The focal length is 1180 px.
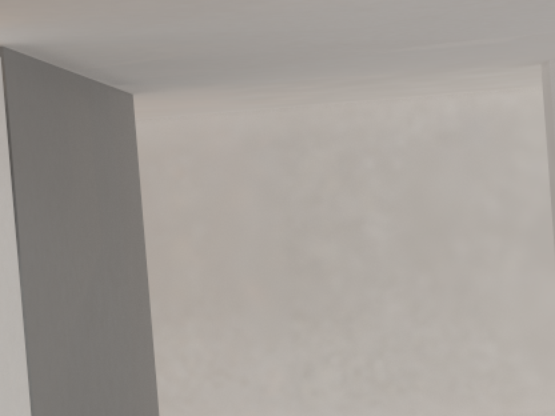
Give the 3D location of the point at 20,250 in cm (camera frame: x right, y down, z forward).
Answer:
(-62, 10, 287)

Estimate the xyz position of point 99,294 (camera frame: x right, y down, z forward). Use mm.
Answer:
(-564, 272, 3762)

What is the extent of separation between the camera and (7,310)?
2.72 meters

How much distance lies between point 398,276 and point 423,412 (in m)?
0.78

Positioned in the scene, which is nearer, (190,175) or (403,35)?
(403,35)

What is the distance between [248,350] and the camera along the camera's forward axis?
6.66m

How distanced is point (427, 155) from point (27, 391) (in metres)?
4.07

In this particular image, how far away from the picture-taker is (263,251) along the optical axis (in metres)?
6.64

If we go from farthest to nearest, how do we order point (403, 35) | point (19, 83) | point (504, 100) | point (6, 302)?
point (504, 100), point (403, 35), point (19, 83), point (6, 302)

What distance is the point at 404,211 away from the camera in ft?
21.6

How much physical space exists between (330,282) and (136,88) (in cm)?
248

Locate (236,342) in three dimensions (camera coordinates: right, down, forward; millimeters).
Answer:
(-228, 753, 6661)

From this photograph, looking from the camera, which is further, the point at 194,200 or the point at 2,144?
the point at 194,200

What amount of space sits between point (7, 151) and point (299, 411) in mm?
4114

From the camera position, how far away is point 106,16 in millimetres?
2483

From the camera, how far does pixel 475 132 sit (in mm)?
6563

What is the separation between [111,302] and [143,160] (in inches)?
109

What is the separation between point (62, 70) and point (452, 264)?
358cm

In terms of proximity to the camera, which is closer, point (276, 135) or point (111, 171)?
point (111, 171)

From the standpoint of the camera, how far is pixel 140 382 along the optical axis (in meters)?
4.39

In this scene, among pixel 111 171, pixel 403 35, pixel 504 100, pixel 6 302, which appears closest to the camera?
pixel 6 302

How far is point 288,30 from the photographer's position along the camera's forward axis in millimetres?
2962

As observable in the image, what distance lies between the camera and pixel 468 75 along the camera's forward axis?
512 centimetres
